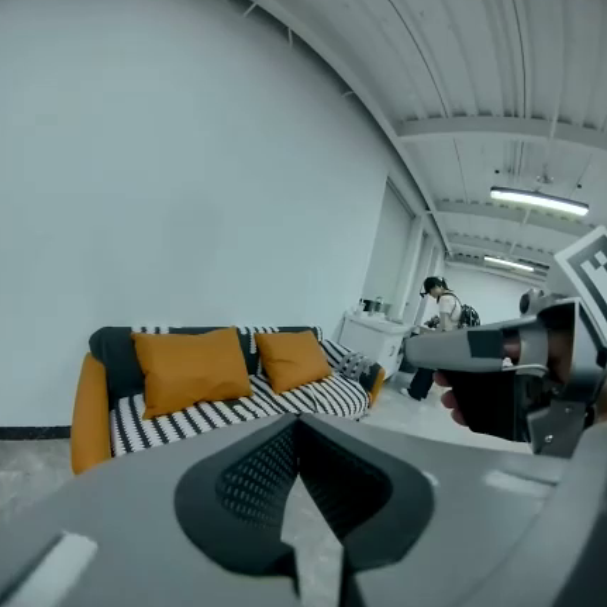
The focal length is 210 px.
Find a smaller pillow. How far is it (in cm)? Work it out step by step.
Position in the image: (295, 358)
Endpoints: (284, 333), (302, 385)
Apparent size = sqrt((302 - 284)^2 + (385 - 333)^2) = 55 px
True size: about 34.5 cm
Distance = focal length * true size / apparent size = 210 * 34.5 / 55 = 131.7 cm
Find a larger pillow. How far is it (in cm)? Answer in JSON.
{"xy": [193, 366], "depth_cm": 84.7}
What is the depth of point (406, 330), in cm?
224.6
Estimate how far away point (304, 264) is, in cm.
152.5
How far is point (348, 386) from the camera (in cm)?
142.9
